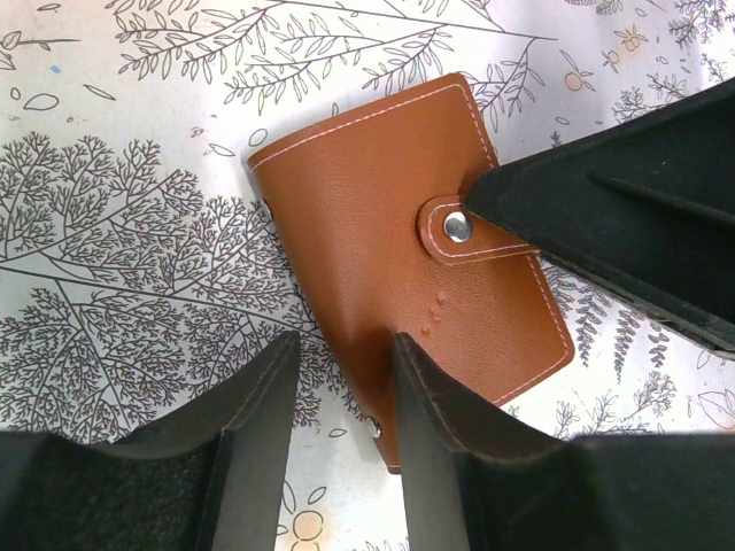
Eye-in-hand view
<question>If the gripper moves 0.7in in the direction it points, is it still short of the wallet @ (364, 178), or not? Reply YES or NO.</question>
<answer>YES</answer>
